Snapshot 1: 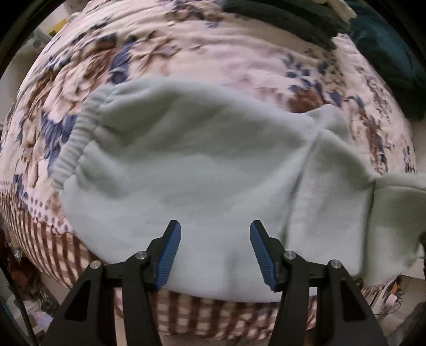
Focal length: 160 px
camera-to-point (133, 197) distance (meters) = 0.153
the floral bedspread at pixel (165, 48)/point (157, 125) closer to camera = point (157, 125)
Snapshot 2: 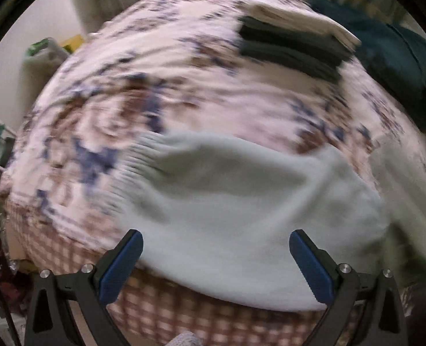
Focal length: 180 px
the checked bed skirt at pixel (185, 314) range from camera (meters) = 0.206
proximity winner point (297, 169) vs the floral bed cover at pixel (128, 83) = point (297, 169)
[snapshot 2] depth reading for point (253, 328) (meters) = 0.200
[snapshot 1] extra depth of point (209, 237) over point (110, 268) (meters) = 0.089
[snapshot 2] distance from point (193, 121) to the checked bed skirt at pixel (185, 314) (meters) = 0.333
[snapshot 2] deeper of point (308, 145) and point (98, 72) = point (98, 72)
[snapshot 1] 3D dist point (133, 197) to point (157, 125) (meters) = 0.078
